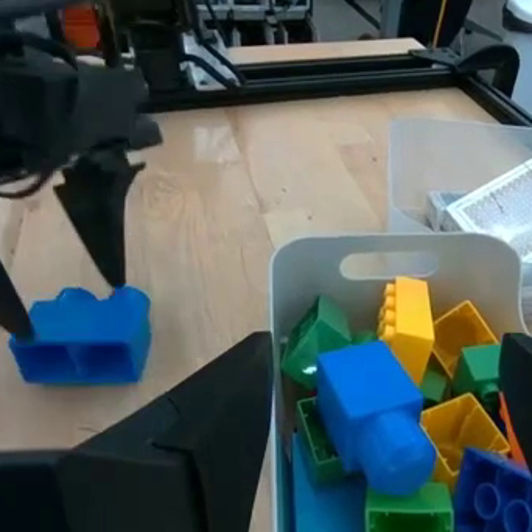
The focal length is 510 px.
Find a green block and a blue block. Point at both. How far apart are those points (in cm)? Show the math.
Green block: pixel (409, 520), depth ≈ 17.4 cm
Blue block: pixel (87, 349), depth ≈ 27.6 cm
Difference across the image ≈ 16.9 cm
Depth difference = 27.6 - 17.4 = 10.2 cm
Straight-line distance = √(difference across the image² + depth difference²) = √(16.9² + 10.2²) = 19.7 cm
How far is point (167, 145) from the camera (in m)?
0.49
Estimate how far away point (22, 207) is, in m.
0.41
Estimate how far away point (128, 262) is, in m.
0.37
